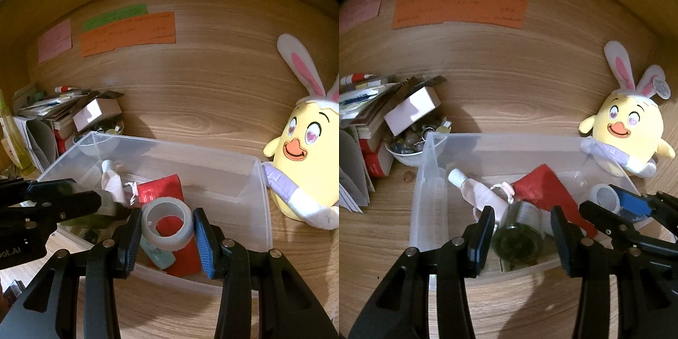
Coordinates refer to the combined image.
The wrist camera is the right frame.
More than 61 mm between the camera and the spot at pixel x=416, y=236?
yes

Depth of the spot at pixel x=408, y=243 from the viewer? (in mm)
156 mm

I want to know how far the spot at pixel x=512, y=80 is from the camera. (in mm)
254 mm

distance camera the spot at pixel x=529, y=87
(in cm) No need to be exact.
27 cm

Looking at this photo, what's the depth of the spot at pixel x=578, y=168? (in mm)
291 mm

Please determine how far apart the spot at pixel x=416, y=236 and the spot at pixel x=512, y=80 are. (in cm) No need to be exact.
26 cm

